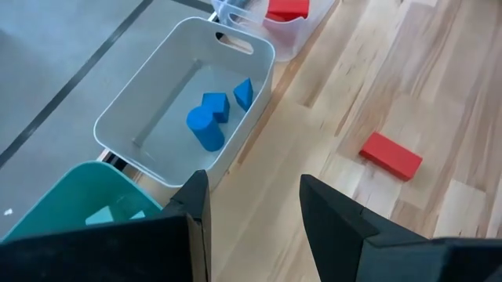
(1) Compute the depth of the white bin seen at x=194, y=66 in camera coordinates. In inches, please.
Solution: Depth: 14.7 inches.
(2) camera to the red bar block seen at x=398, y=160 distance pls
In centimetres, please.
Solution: 28.3 centimetres or so.
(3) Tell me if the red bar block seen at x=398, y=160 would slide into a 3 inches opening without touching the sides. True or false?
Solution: True.
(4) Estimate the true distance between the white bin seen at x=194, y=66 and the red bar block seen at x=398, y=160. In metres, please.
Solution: Straight line: 0.296 metres.
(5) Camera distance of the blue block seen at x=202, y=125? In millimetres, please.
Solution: The depth is 276 millimetres.
